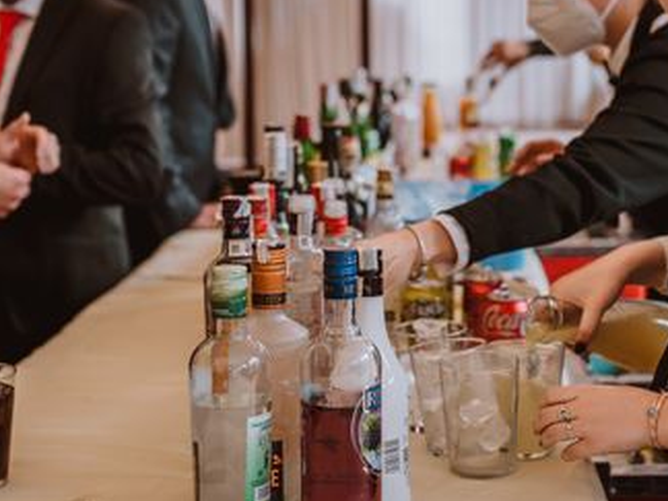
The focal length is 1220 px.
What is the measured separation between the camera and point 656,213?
2412mm

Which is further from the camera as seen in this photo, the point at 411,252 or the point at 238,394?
the point at 411,252

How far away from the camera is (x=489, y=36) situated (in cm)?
1099

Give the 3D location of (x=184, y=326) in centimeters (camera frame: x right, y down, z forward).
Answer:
(-27, 14, 227)

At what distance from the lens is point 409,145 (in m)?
4.55

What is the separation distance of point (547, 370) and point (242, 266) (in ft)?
1.76

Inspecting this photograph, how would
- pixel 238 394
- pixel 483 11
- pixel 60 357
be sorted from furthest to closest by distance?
pixel 483 11, pixel 60 357, pixel 238 394

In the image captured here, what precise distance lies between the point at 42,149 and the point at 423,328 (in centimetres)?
123

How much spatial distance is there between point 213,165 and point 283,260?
295 centimetres

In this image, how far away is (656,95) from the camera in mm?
2034

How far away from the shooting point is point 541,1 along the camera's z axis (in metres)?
2.36

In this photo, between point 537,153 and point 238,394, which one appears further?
point 537,153

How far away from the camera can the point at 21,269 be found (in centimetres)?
290

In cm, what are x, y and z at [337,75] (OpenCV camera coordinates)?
(2, -126, 872)

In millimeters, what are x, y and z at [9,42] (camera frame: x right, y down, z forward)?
(-783, -505, 2986)

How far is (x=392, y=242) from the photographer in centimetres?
176

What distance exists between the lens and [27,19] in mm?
2977

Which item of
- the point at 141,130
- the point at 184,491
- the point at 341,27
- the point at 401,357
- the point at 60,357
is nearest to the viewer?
the point at 184,491

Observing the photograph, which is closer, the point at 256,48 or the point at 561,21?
the point at 561,21

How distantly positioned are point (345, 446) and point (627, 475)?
3.05 ft

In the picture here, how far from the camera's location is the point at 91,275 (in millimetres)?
2945

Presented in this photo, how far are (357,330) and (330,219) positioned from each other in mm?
420

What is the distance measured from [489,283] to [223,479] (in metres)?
0.73
